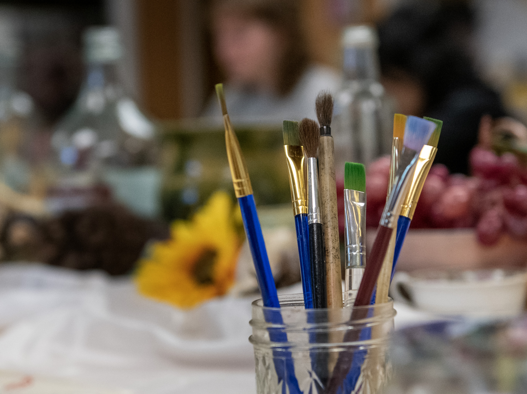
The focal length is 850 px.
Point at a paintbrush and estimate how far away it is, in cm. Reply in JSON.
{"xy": [247, 208], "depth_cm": 40.3}
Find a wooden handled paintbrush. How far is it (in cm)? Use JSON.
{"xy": [329, 199], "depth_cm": 40.8}
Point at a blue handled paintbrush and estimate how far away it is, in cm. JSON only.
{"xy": [299, 202], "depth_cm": 42.1}
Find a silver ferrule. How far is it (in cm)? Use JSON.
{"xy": [354, 229], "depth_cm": 41.9}
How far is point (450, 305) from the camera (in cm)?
62.3
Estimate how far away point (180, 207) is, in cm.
99.8
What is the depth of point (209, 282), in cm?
77.3
